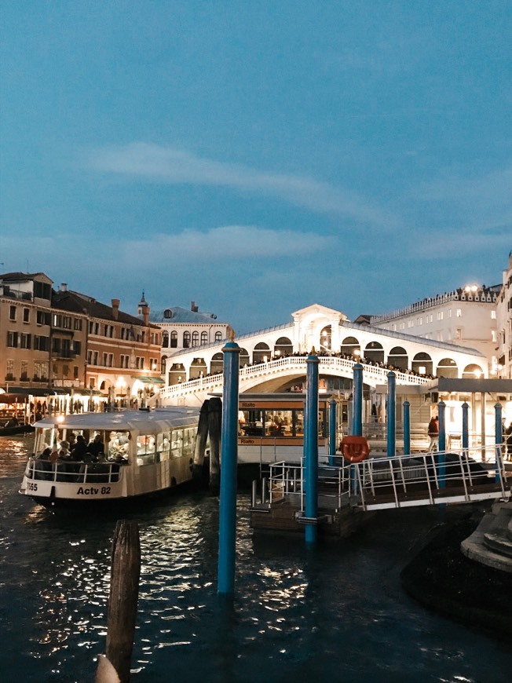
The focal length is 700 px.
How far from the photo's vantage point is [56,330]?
46.7 m

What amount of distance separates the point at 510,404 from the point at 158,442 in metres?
14.8

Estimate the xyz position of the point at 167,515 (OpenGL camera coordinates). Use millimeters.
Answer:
(-1900, -3741, -15070)

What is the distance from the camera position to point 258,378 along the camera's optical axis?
42406 mm

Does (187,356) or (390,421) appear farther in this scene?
(187,356)

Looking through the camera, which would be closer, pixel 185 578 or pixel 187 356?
pixel 185 578

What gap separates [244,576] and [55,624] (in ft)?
9.51

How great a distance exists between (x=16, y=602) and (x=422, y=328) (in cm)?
5347

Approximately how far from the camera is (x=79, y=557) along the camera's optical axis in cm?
1119

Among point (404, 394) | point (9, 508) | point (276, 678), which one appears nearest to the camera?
point (276, 678)

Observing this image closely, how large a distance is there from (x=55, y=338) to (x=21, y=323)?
3.90 meters

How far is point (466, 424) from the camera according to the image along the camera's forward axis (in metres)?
18.6

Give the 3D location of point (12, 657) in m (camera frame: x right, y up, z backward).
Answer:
(-2.48, -3.22, -7.14)

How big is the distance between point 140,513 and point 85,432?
7.04ft

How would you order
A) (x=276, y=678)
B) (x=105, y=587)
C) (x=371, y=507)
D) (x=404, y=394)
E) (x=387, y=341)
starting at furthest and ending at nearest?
(x=387, y=341), (x=404, y=394), (x=371, y=507), (x=105, y=587), (x=276, y=678)

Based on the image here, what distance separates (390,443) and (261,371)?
25.8 meters

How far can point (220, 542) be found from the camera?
863cm

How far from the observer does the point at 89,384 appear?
1997 inches

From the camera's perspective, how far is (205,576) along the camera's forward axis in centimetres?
1015

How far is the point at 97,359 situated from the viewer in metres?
51.6

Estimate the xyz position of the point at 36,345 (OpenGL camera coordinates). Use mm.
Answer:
(-14036, -276, -44812)

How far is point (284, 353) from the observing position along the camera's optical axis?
5056 centimetres

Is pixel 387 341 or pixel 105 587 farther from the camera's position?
pixel 387 341
